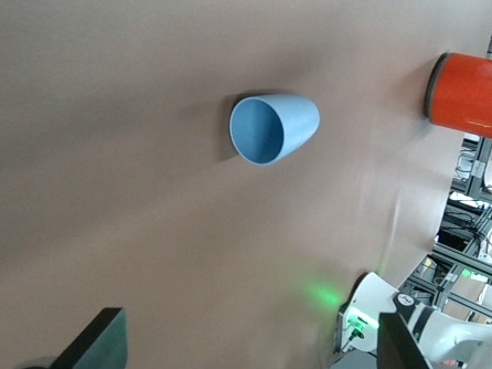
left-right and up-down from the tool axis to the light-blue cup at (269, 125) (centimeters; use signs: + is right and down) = (-0.2, -8.9)
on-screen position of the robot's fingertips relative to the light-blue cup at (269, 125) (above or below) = below
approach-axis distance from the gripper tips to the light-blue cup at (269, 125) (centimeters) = 36.5
